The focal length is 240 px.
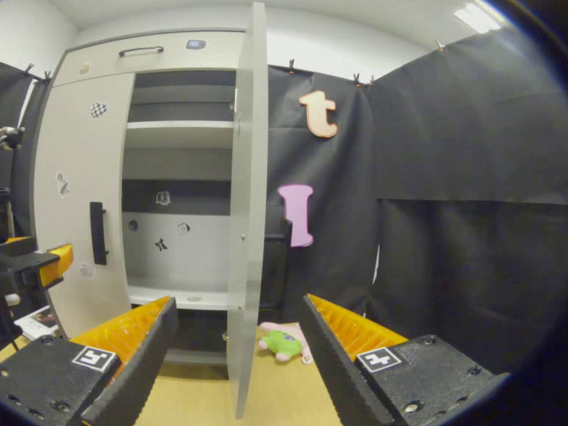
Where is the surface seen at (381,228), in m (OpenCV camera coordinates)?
(0.358, 0.064, 0.807)

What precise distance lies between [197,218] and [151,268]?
0.639 feet

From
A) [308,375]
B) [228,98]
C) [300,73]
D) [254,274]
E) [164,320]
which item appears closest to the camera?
[164,320]

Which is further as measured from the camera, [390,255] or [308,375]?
[390,255]

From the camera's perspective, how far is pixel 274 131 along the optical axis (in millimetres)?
645

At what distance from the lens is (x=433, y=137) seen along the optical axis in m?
0.550

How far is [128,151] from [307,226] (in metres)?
0.558

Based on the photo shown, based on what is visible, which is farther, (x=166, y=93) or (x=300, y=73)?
(x=300, y=73)

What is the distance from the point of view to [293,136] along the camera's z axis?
2.194 ft

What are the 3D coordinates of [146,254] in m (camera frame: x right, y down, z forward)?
(-0.339, 0.123, 0.512)

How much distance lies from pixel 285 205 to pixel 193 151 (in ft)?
1.012

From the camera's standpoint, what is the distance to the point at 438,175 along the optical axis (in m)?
0.555

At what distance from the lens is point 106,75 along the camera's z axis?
256 millimetres

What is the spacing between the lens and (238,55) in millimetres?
314

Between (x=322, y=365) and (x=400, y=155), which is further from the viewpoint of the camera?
(x=400, y=155)

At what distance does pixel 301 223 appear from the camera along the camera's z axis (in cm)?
70.6

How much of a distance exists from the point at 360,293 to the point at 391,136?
0.649m

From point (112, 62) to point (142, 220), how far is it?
1.382 ft

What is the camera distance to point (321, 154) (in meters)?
0.725

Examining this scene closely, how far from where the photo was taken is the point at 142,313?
0.102m

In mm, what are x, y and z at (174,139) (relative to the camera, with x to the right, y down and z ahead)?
(-209, -167, 408)

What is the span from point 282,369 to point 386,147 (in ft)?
2.502

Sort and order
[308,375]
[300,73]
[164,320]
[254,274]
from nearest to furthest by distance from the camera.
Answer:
[164,320] → [254,274] → [308,375] → [300,73]
